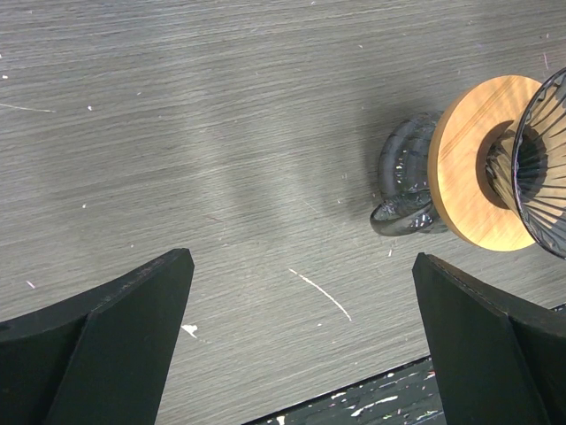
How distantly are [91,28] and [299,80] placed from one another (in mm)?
160

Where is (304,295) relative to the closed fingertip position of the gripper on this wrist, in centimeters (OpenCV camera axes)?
(1.3, 5.5, 19.2)

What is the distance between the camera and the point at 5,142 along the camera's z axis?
28.3cm

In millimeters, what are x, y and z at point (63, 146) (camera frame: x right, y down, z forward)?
(-161, -49, 290)

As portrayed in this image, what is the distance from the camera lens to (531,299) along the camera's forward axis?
0.397 m

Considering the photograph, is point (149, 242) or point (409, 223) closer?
point (409, 223)

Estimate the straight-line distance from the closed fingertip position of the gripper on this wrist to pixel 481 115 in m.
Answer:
0.175

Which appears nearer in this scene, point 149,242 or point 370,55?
point 149,242

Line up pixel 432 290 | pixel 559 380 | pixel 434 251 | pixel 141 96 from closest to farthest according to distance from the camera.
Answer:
pixel 559 380 → pixel 432 290 → pixel 141 96 → pixel 434 251

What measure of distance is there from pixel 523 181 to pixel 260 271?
0.216 m

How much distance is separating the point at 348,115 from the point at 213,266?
0.570 feet

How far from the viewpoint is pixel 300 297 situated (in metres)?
0.341

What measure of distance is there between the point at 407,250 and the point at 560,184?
14.4 centimetres

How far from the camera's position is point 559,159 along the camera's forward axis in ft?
0.810

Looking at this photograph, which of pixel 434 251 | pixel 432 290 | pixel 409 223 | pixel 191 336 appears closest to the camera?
pixel 432 290

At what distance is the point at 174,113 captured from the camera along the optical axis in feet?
1.000

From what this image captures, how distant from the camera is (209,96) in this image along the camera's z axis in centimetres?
30.9

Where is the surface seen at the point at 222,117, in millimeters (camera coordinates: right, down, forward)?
(-48, -77, 312)

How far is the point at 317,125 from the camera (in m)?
0.329

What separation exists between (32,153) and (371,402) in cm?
36.1

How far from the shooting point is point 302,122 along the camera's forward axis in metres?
0.326

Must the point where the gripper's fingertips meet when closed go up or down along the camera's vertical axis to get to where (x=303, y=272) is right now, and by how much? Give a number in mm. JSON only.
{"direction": "down", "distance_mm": 34}

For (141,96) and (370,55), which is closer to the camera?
(141,96)

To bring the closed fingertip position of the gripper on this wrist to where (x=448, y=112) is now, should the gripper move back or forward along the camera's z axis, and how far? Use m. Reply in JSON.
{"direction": "forward", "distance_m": 0.093}

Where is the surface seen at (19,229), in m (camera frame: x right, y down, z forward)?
(-0.192, 0.013, 0.290)

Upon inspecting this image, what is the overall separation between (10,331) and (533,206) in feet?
0.914

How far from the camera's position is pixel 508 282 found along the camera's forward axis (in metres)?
0.388
